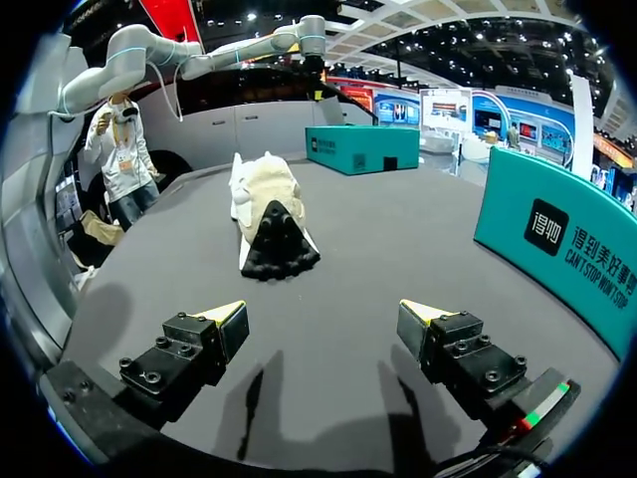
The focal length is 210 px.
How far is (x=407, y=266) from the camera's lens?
8.88 inches

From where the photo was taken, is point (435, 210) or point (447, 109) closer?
point (435, 210)

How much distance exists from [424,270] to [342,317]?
0.112m

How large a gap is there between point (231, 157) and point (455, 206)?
2572 mm

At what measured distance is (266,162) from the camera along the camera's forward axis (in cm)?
18.5

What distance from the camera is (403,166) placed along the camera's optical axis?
655 mm

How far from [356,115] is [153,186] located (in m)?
2.839

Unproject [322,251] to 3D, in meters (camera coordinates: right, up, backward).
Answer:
(0.000, -0.028, -0.264)

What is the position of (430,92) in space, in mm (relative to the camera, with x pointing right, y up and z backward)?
(3176, 4066, -4690)

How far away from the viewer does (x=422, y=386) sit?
104mm

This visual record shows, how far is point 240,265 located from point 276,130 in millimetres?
2623

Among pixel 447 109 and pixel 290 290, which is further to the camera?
pixel 447 109

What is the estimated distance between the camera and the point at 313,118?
8.492 ft

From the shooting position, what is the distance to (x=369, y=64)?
4141 millimetres

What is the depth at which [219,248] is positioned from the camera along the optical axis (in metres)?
0.277

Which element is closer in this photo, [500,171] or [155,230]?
[500,171]

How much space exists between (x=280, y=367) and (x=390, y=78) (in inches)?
250.26

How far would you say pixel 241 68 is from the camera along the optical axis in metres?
1.966

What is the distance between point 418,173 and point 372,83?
5.325m

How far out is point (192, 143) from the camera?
2057mm

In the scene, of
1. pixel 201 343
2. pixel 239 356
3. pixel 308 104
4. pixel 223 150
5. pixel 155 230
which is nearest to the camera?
pixel 201 343

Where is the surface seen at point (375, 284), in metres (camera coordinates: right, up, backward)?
(0.053, -0.056, -0.206)

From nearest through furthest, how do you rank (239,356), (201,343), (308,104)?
1. (201,343)
2. (239,356)
3. (308,104)
